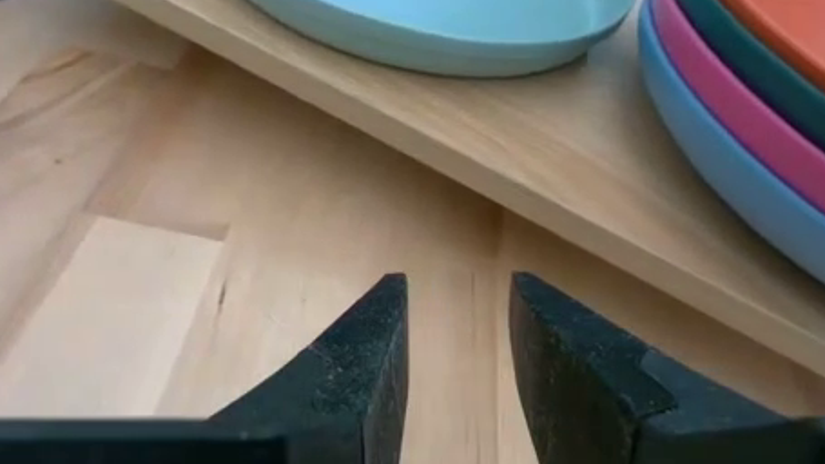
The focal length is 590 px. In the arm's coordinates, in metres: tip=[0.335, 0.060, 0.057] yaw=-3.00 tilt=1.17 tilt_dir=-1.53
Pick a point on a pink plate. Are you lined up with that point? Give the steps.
Pink plate: pixel (815, 174)
Going straight down, the gripper lands at: (387, 454)
Error right in the picture: about 0.082 m
Error up in the picture: about 0.037 m
Picture right, in the arm's axes = (cos(yaw), sin(yaw)) = (cos(-3.00), sin(-3.00)) = (-0.990, -0.141)
Picture up, in the arm's axes = (-sin(yaw), cos(yaw)) = (0.141, -0.990)
Move = error right * picture right + error up * picture up = 0.082 * (-0.990, -0.141) + 0.037 * (0.141, -0.990) = (-0.076, -0.048) m
New position = tip + move = (0.335, 0.060) + (-0.076, -0.048) = (0.259, 0.012) m
Length of the move = sqrt((-0.076)^2 + (-0.048)^2) = 0.090 m
Lined up (within 0.02 m)? 0.090 >= 0.02, so no
